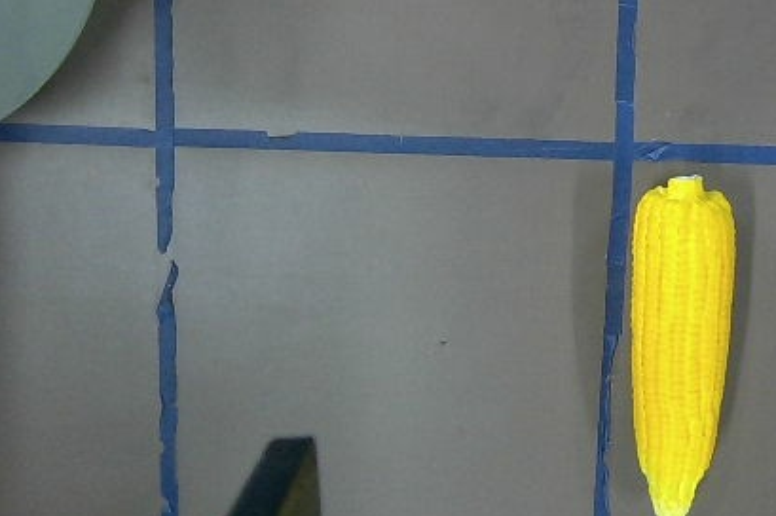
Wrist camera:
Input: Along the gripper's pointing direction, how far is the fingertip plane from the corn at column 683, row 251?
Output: 10.4 inches along the approach axis.
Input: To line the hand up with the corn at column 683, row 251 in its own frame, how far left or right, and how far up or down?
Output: Go 2.6 inches to the right and 1.0 inches down.
